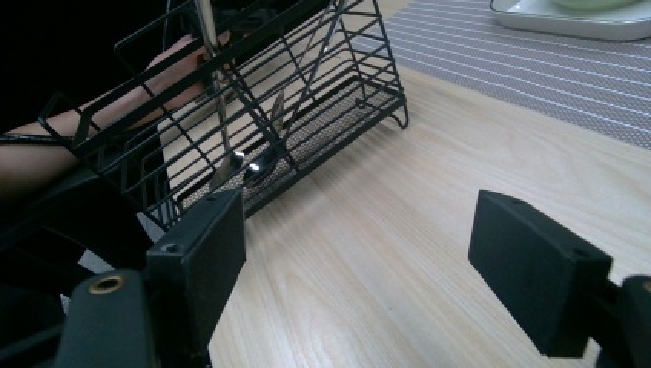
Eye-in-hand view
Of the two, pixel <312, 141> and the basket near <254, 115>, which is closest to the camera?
the basket near <254, 115>

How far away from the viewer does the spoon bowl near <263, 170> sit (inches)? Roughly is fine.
about 10 in

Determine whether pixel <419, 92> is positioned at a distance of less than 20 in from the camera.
yes

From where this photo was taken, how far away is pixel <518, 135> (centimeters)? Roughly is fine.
about 23 cm

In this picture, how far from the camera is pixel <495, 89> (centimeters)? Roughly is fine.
about 27 cm

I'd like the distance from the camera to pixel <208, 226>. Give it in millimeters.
about 76 mm

